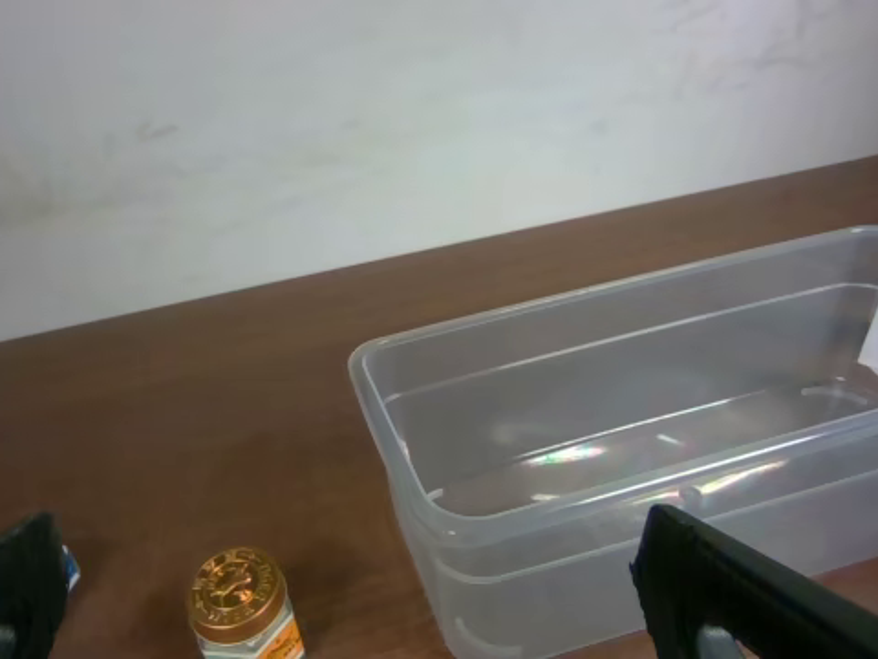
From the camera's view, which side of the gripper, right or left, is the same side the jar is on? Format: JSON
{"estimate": "left"}

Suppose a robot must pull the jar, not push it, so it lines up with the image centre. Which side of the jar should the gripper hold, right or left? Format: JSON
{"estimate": "right"}

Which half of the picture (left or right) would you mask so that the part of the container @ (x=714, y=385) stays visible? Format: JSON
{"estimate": "left"}

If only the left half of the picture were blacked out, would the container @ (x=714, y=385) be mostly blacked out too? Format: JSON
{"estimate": "no"}

